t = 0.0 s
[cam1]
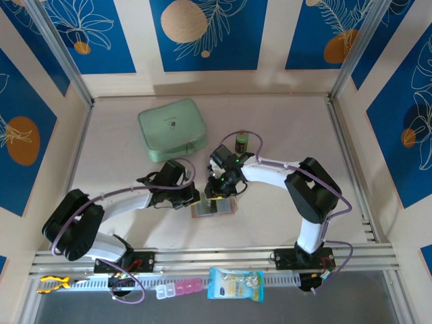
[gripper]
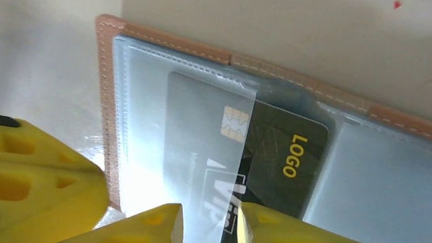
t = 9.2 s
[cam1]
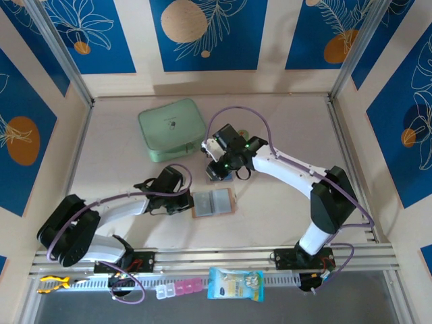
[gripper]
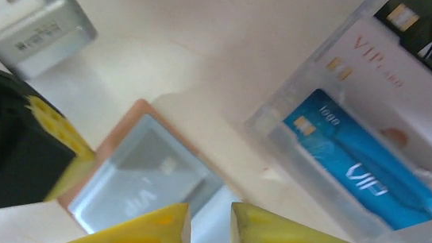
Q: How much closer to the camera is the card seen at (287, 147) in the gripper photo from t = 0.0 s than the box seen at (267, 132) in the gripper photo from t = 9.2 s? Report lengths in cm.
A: 11.6 cm
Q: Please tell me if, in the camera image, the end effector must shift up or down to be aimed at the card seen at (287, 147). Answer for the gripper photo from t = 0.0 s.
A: up
